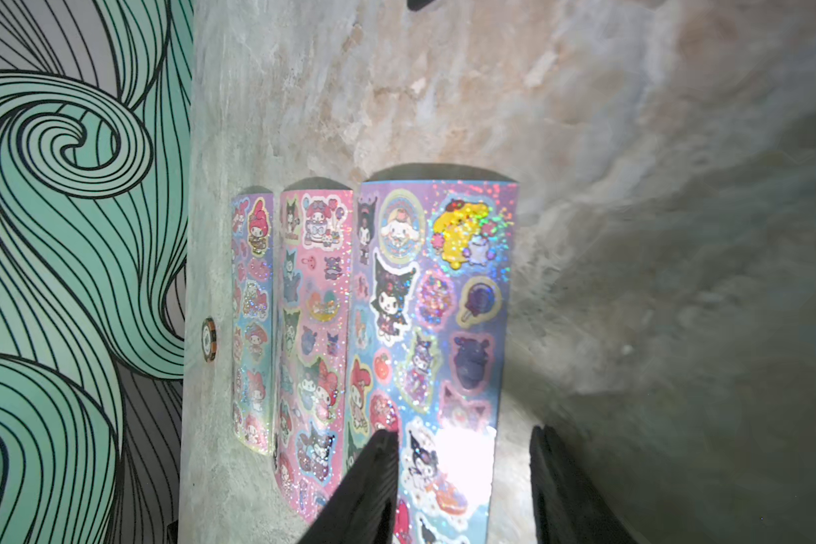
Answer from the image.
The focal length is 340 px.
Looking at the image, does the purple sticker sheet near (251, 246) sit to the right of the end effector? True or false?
false

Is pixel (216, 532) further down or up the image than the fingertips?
Down.

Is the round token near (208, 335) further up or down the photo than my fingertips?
Up.

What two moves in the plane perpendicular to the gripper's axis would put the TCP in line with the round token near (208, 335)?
Left 242 millimeters; down 121 millimeters.

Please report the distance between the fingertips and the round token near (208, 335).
331 millimeters.

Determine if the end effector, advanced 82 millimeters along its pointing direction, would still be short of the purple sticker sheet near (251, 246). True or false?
true

